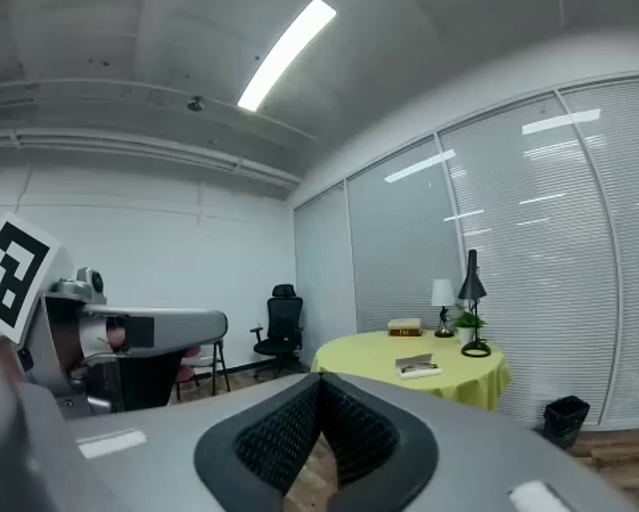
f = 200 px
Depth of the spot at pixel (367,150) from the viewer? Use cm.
Roughly 207.5 cm.
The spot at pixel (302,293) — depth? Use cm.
About 283.2 cm.
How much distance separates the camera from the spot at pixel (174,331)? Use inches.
4.7 in, roughly.
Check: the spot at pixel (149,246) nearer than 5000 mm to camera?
yep
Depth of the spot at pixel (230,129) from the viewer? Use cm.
The depth is 262.5 cm.
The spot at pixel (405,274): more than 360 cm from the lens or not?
nope
